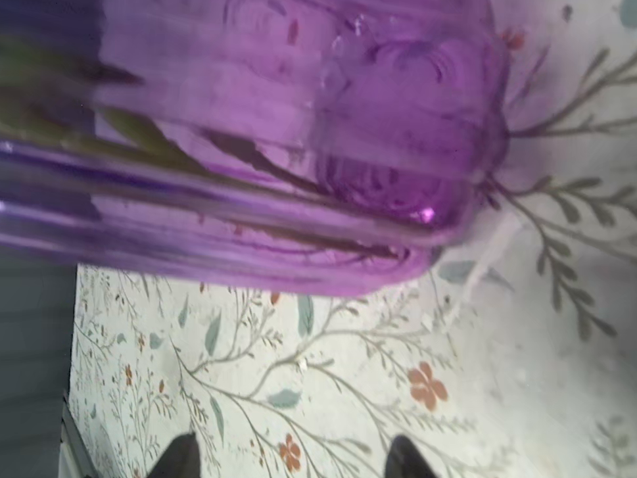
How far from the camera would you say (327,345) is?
0.190 meters

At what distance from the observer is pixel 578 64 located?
0.115m

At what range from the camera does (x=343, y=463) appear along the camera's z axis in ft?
0.595

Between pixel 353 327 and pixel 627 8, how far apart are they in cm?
12.5

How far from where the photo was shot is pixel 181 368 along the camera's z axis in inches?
12.04

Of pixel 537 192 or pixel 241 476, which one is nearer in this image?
pixel 537 192

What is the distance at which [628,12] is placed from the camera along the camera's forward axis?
0.107m

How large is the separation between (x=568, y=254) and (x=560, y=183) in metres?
0.017

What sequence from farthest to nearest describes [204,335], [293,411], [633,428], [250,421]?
[204,335] > [250,421] > [293,411] > [633,428]

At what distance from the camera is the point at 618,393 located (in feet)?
0.360

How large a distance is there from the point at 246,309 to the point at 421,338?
0.114 m

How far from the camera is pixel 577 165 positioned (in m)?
0.116

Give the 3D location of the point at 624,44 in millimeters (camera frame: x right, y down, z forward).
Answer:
(73, -44, 108)

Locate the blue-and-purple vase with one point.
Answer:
[230, 97]

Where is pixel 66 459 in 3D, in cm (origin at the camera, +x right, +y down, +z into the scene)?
(-34.5, 28.0, 60.1)

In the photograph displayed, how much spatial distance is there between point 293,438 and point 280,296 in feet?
0.197

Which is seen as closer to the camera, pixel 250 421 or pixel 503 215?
pixel 503 215

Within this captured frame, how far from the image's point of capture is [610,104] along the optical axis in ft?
0.361
